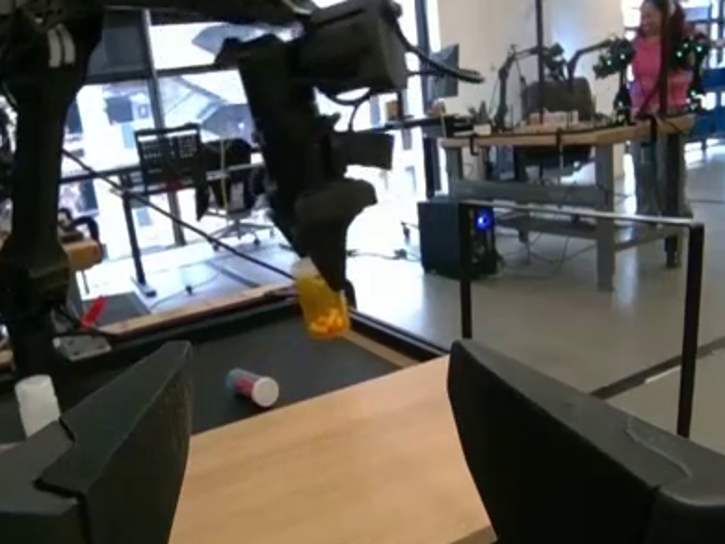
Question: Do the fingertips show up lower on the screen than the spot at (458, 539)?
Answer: no

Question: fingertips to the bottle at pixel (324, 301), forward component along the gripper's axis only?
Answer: 15.4 inches

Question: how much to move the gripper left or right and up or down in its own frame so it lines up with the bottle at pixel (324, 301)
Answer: right 1.2 inches, down 6.1 inches

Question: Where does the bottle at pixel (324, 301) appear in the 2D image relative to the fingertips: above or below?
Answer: above

